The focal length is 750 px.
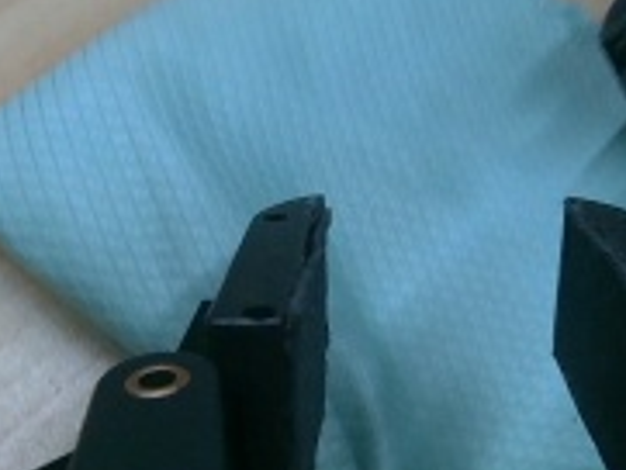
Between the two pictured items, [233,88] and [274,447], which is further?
[233,88]

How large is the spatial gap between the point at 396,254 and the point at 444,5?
0.068m

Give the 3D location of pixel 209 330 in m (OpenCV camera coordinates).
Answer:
(-0.010, 0.009, 0.073)

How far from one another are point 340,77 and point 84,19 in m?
0.056

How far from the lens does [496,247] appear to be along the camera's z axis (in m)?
0.130

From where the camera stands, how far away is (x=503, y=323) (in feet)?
0.395

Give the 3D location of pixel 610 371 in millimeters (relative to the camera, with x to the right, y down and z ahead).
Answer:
(32, 15, 80)

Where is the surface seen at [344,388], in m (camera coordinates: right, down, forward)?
(0.004, 0.021, 0.102)

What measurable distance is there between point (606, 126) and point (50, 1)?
4.77 inches

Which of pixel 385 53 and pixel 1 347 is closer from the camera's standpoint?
pixel 1 347

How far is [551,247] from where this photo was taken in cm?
13.0

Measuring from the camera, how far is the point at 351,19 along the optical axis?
0.520 ft

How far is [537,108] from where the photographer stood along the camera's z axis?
0.511 ft

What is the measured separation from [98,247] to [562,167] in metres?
0.088

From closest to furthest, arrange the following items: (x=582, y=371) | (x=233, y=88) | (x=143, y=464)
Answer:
(x=143, y=464) → (x=582, y=371) → (x=233, y=88)

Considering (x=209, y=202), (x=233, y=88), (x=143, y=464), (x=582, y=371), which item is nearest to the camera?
(x=143, y=464)

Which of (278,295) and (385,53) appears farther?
(385,53)

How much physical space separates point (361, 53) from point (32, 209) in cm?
7.1

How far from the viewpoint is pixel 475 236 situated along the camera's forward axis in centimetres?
13.2

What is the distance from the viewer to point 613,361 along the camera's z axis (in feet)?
0.260

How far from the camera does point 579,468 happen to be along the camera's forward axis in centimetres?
9.9

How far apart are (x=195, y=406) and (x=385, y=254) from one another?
2.60 inches

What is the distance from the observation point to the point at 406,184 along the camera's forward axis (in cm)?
14.2
